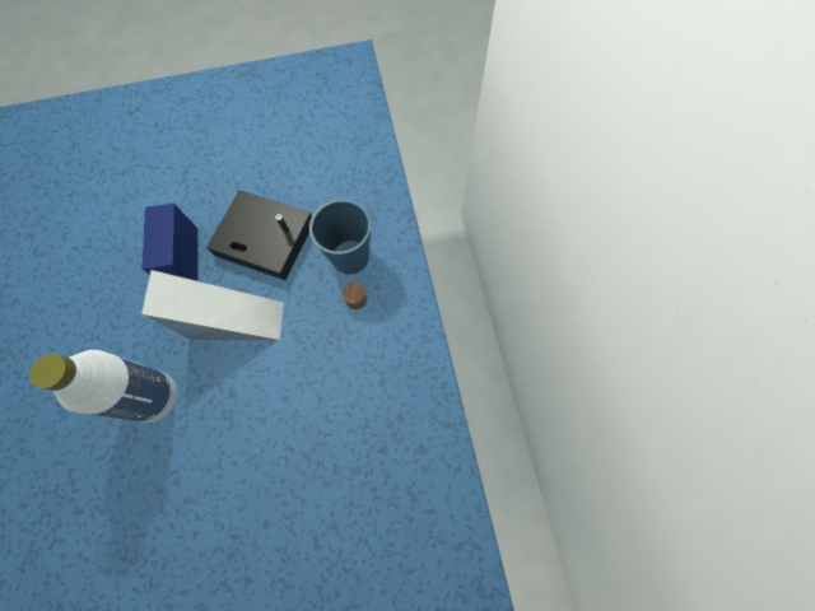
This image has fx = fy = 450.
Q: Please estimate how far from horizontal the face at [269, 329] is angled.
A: 42°.
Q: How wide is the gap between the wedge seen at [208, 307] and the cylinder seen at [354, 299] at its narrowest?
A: 7.8 centimeters.
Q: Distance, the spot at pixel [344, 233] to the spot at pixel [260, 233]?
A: 10.6 centimeters.
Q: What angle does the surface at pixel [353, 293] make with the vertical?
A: 90°.
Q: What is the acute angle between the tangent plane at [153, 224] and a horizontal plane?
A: 0°.
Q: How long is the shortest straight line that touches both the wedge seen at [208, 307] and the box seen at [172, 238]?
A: 2.3 centimeters.
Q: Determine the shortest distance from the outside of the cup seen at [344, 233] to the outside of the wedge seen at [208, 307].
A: 7.8 centimeters.
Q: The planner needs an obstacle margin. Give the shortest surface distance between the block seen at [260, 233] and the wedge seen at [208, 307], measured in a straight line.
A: 2.9 centimeters.
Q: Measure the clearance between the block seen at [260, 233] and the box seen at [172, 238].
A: 2.1 centimeters.
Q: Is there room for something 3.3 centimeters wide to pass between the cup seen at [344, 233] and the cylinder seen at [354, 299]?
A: Nope.
